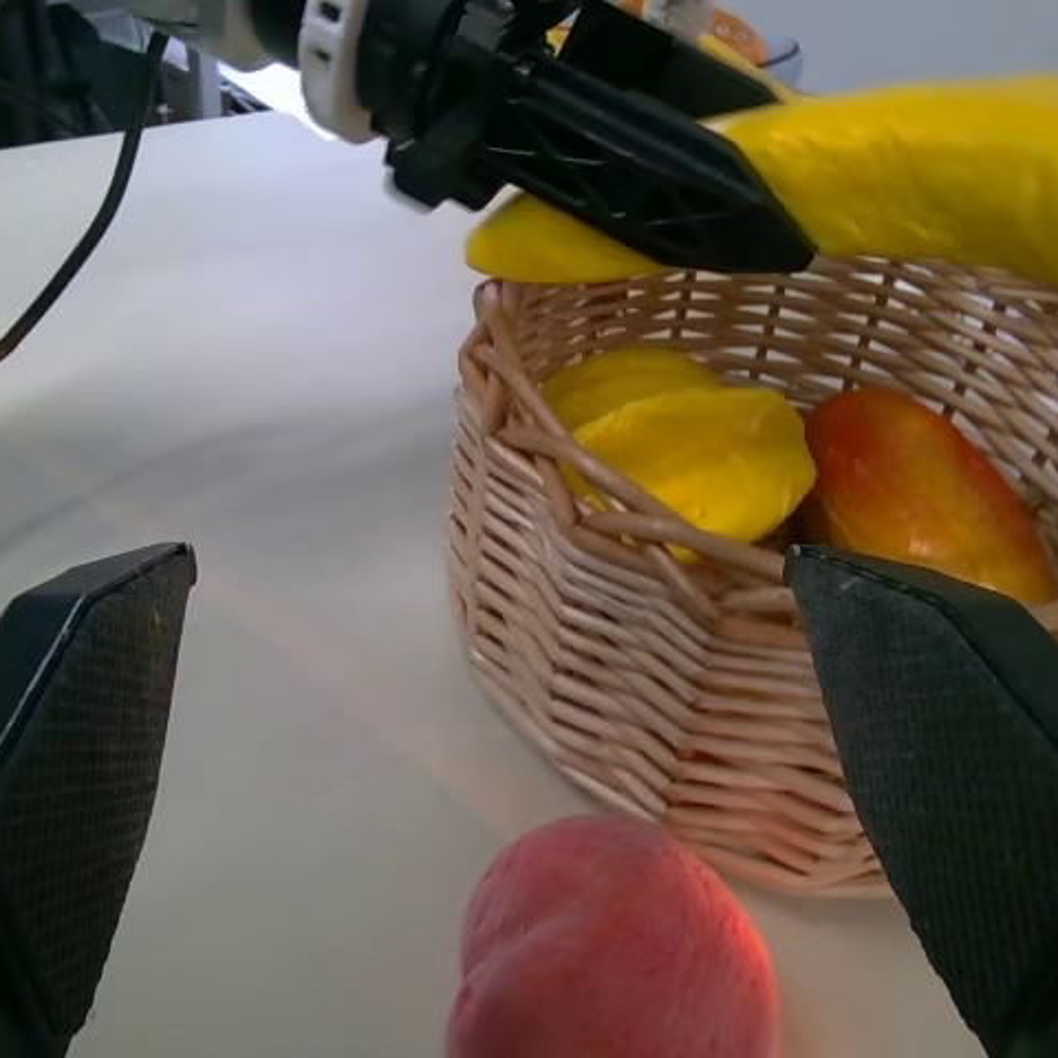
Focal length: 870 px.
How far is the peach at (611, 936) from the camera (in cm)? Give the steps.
Real size ≈ 5.8 cm
Opposite edges: (463, 936), (761, 936)
Apparent size = 761 − 463 = 298 px
Depth = focal length × real size ÷ apparent size = 870 × 5.8 ÷ 298 = 16.9 cm
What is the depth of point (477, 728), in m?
0.248
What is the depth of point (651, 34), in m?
0.199
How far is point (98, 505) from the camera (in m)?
0.319
